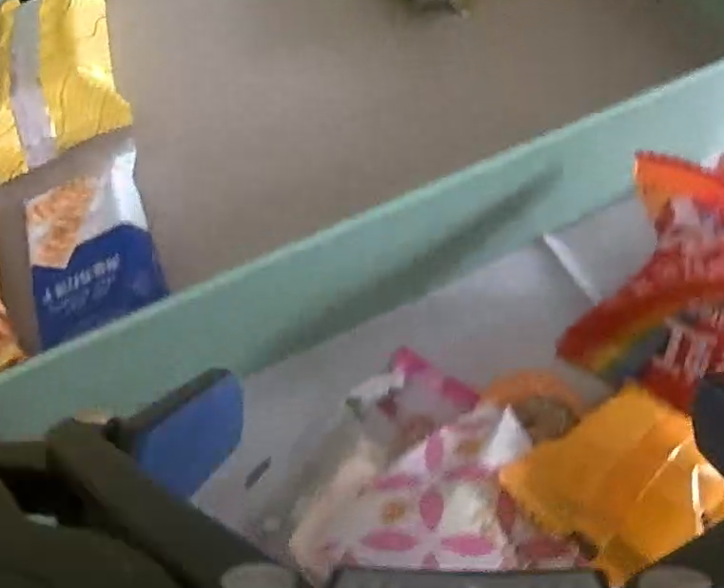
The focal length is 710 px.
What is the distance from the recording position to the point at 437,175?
0.819 ft

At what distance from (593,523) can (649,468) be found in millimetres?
19

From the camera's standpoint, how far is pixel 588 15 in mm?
278

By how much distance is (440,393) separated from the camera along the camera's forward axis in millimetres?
211

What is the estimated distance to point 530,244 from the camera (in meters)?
0.234

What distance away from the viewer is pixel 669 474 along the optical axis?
153 millimetres

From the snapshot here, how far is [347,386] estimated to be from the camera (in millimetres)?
220

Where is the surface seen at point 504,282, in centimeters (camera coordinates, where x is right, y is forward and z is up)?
(4.7, 23.1, 0.4)

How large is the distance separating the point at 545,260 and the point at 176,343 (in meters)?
0.123

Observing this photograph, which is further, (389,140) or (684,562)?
(389,140)

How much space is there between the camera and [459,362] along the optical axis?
0.723 ft

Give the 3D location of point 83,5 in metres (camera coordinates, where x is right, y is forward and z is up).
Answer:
(-0.134, 0.292, 0.128)

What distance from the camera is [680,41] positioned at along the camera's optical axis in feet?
0.869

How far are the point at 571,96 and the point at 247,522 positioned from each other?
19.4cm

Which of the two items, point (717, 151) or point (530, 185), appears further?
point (717, 151)

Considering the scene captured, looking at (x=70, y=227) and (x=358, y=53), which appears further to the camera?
(x=358, y=53)

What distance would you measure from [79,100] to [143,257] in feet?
0.273
